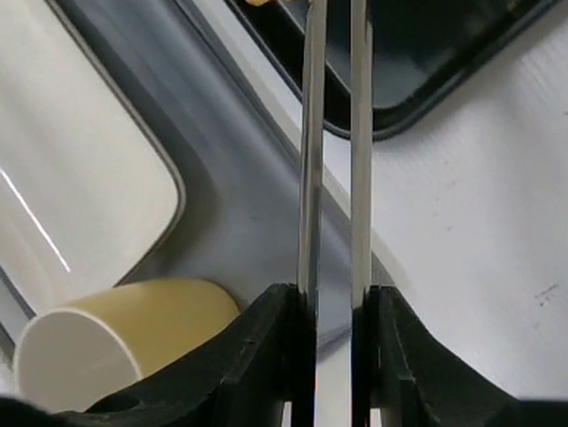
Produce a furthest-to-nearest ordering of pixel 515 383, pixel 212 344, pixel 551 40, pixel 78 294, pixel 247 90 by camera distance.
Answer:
pixel 78 294 → pixel 247 90 → pixel 515 383 → pixel 551 40 → pixel 212 344

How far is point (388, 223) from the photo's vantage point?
301mm

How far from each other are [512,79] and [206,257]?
20.1 cm

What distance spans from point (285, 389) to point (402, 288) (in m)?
0.182

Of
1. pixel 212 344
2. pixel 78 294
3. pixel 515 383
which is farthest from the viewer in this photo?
pixel 78 294

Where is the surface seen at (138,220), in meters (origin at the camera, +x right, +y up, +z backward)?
(-0.084, -0.004, -0.351)

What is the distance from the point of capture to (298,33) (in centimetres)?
30.7

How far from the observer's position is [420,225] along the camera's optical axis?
0.960 ft

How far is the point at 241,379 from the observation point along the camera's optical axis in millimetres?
88

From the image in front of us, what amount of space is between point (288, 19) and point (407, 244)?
134 millimetres

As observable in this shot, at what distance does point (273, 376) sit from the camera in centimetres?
11.7

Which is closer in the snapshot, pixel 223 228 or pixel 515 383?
pixel 515 383

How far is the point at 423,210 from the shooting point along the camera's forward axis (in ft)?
0.954

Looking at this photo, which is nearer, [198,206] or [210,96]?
[210,96]

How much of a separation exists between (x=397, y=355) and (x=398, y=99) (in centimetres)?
21.3

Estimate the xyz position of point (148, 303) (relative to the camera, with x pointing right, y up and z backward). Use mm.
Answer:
(-66, -44, -294)

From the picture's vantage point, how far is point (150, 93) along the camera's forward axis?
35.3cm

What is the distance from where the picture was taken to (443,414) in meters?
0.067

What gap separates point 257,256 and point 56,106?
0.529 feet

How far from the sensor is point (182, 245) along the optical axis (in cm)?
36.2

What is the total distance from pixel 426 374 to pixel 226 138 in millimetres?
257

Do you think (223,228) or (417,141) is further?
(223,228)

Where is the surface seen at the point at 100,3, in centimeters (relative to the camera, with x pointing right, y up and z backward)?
(-10.7, 12.4, -35.6)
